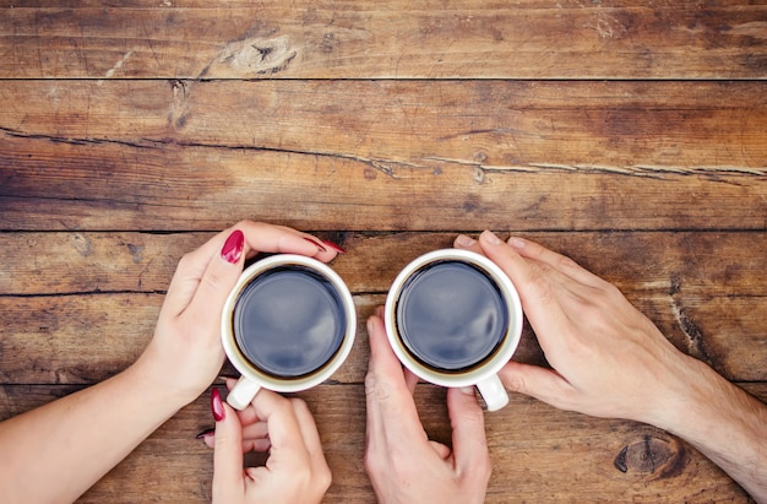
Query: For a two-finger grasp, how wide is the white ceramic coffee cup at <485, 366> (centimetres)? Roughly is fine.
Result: 8
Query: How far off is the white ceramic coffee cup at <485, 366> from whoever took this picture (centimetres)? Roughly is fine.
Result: 55
